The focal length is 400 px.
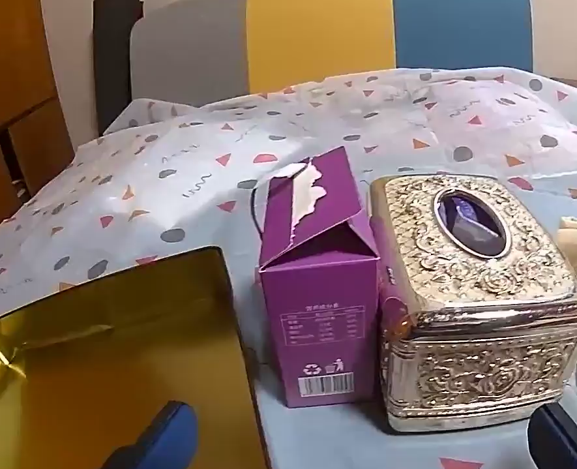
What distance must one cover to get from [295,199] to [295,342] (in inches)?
3.10

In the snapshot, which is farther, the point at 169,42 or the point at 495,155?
the point at 169,42

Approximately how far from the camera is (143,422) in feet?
0.832

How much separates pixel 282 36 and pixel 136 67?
1.472ft

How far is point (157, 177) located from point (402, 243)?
0.473 m

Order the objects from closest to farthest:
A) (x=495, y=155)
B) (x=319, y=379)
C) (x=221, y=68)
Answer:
(x=319, y=379) < (x=495, y=155) < (x=221, y=68)

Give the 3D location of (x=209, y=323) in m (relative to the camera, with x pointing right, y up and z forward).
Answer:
(-0.068, -0.073, 0.331)

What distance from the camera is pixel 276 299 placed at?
20.1 centimetres

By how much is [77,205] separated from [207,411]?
475 millimetres

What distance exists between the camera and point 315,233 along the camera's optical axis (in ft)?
0.608

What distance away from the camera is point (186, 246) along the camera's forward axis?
0.448 m

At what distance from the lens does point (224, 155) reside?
0.634m

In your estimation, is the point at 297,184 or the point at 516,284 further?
the point at 297,184

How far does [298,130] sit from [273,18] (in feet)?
1.444

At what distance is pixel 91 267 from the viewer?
1.458 ft

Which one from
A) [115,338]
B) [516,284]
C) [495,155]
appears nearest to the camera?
[516,284]

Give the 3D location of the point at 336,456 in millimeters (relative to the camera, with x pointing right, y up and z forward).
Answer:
(25, -134, 215)

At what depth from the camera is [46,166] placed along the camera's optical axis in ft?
4.307

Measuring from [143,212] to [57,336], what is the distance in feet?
0.697

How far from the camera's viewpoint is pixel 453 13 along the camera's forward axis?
0.861 meters

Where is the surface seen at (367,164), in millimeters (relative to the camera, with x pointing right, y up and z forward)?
(116, 108, 593)

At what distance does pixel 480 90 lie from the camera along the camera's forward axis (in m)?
0.681

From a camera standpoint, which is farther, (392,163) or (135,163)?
(135,163)
